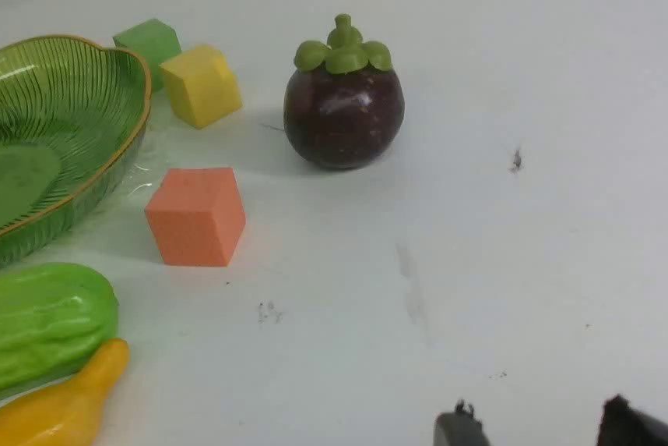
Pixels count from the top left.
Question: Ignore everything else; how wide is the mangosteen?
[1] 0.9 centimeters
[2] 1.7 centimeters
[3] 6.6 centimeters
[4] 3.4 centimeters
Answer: 3

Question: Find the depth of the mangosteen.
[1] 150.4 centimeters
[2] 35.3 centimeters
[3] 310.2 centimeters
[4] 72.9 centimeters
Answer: 2

